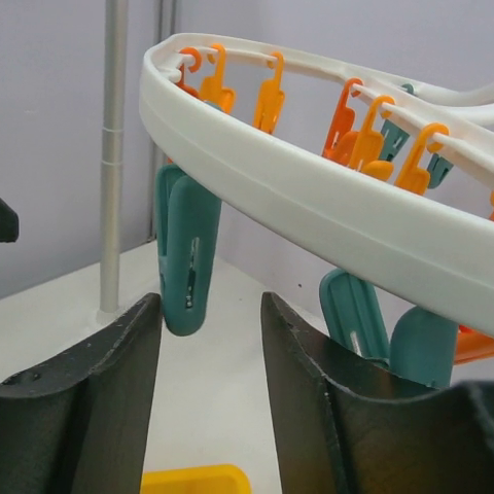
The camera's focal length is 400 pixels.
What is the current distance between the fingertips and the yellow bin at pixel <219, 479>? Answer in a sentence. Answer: The yellow bin at pixel <219, 479> sits 0.273 metres from the gripper's fingertips.
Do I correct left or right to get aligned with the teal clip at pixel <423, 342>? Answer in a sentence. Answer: For alignment with the teal clip at pixel <423, 342>, the direction of travel is right.
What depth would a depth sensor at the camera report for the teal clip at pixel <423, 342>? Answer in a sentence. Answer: The range from the camera to the teal clip at pixel <423, 342> is 0.085 metres.
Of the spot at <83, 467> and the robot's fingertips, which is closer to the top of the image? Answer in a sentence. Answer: The robot's fingertips are closer to the top edge than the spot at <83, 467>.
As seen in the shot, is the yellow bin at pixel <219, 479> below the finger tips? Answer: Yes.
